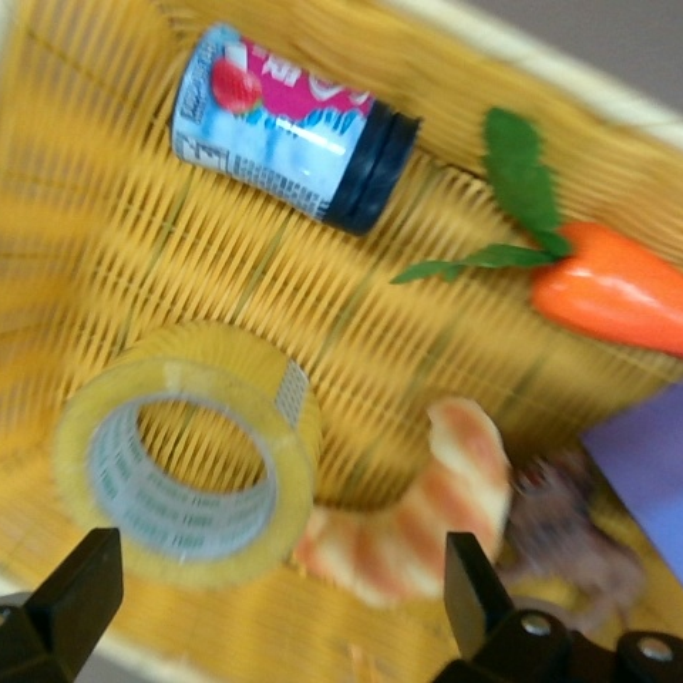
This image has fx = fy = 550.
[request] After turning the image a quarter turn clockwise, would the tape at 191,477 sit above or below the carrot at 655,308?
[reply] Above.
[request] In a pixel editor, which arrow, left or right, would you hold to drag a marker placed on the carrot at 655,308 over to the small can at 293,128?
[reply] Left.
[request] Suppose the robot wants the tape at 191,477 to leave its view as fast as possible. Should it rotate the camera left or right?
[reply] Right.
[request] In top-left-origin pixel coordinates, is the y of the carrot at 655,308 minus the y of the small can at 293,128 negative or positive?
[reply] Positive.
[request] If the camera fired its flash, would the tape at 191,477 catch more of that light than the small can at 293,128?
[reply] No.
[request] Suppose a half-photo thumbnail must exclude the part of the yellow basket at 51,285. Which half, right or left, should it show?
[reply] Right.
